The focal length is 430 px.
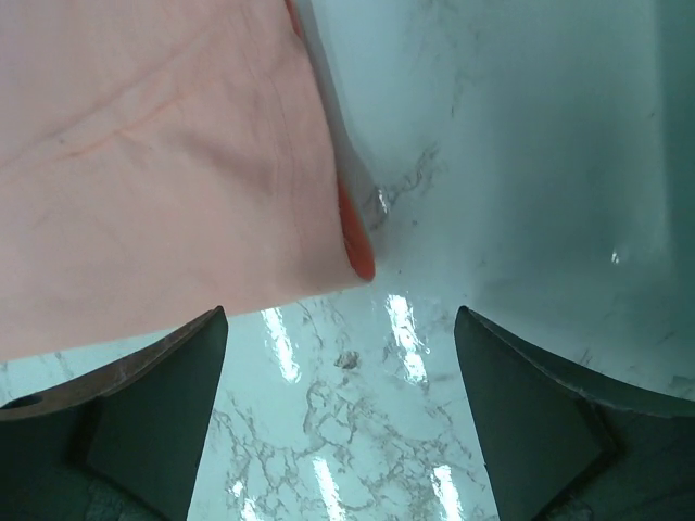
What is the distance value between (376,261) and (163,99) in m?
0.122

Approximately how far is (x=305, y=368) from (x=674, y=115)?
16.6cm

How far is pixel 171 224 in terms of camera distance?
210 mm

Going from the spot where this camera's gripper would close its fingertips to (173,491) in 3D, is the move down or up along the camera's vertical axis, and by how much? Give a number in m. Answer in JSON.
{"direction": "down", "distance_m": 0.036}

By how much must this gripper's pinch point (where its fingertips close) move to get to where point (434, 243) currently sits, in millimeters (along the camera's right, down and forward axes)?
(35, -27, 9)

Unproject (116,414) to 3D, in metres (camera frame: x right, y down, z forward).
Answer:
(-0.043, 0.028, 0.078)

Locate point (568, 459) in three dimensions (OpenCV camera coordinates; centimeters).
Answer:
(4.0, 3.6, 7.6)

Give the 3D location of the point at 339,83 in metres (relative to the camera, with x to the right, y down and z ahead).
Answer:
(-0.002, -0.066, 0.156)

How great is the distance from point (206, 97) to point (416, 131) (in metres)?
0.093

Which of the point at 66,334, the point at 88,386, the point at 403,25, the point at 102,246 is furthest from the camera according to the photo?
the point at 66,334

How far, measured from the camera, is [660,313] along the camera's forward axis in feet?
0.442

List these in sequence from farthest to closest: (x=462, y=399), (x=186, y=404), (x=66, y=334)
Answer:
(x=66, y=334)
(x=462, y=399)
(x=186, y=404)

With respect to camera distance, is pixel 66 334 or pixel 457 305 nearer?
pixel 457 305

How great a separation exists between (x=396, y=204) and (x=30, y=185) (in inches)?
8.79

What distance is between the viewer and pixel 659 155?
124 millimetres

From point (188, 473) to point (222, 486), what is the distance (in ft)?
0.534

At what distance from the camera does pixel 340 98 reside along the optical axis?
15.8 cm

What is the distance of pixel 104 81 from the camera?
7.96 inches

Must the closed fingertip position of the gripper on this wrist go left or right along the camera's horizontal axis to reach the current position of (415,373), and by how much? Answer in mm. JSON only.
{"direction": "right", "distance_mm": 31}

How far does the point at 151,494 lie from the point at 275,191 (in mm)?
120

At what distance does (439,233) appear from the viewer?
157mm

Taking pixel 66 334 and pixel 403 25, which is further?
pixel 66 334

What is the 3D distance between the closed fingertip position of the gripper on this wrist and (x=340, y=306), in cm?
3.4

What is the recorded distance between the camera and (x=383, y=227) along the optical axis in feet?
0.541

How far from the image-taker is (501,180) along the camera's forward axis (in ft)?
0.470

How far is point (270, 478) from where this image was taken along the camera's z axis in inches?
9.16
